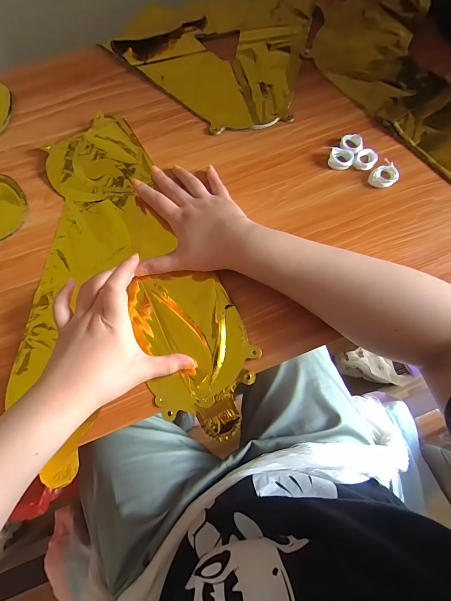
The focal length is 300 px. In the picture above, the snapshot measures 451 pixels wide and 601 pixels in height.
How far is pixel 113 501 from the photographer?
0.455m

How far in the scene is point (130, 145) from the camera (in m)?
0.403

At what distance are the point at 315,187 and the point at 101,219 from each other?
0.280m

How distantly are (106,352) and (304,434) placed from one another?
0.353 metres

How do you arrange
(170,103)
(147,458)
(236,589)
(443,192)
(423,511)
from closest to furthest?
1. (236,589)
2. (443,192)
3. (170,103)
4. (147,458)
5. (423,511)

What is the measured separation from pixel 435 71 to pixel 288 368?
509 millimetres

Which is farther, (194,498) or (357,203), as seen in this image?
(194,498)

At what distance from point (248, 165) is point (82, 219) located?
0.229m

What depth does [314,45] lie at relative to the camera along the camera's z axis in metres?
0.453

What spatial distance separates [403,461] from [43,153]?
0.718m

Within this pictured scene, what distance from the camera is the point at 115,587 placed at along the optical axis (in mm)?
413

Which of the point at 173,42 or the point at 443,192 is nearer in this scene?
the point at 443,192

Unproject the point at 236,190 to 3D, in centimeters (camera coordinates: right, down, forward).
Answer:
(1.4, -14.3, 38.3)

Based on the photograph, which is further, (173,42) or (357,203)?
(173,42)

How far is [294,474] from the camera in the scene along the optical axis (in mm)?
427

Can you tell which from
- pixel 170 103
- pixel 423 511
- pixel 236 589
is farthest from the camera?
pixel 423 511

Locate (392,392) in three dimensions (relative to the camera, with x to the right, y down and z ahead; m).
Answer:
(0.497, 0.274, 0.881)

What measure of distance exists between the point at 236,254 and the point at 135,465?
392 millimetres

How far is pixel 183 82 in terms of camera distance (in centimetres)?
42.9

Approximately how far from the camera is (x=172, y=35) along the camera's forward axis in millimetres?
465

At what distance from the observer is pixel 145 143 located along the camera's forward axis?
409 mm

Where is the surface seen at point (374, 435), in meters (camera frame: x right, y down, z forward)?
(0.268, 0.241, 0.531)

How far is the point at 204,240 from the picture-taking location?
322mm
